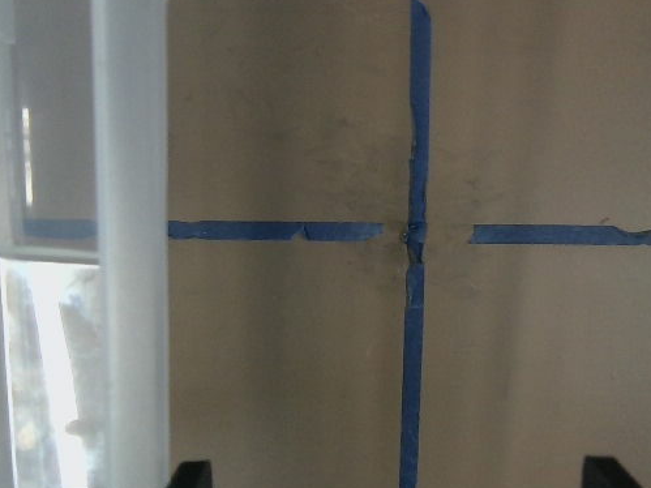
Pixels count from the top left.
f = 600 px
Prompt: I'd like the distance from the camera to pixel (x=385, y=386). I need it in millimetres. Just the number.
Response: 328

Prompt: How much is the distance from pixel (x=376, y=159) to pixel (x=76, y=191) (millimetres)? Just the number.
Response: 155

Prompt: How far off is pixel (x=436, y=458) from whoever took this picture (millimetres)? Just the number.
Response: 335

Prompt: How far is pixel (x=603, y=60) from where the picture was taken (millimetres)? Just the number.
Response: 286

Prompt: Pixel (x=433, y=242) is how far from the camera (millimetres)? Just the number.
Response: 310

